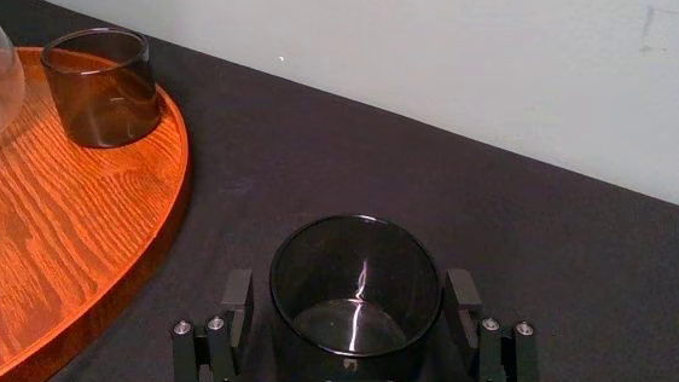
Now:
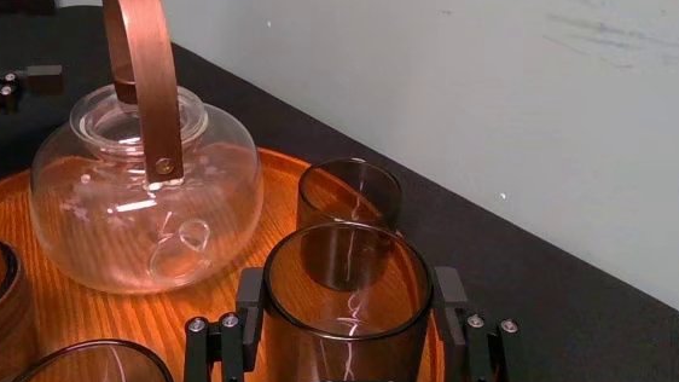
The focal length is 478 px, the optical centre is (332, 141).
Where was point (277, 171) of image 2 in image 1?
hidden
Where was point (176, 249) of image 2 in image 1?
out of view
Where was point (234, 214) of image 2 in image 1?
out of view
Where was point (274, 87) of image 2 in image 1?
[70, 0]
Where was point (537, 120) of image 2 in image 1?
out of view
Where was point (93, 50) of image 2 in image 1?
out of view
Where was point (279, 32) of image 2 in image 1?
out of view
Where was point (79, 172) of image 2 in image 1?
out of view
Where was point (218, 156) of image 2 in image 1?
out of view
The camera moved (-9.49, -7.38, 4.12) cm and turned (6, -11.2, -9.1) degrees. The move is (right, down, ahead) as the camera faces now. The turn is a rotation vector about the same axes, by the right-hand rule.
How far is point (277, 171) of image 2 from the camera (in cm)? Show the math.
Match in image 1: hidden, so can't triangulate
Depth by eye ≈ 40.4 cm
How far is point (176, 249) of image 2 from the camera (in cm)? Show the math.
Match in image 1: out of view, so can't triangulate
Depth by eye ≈ 26.3 cm
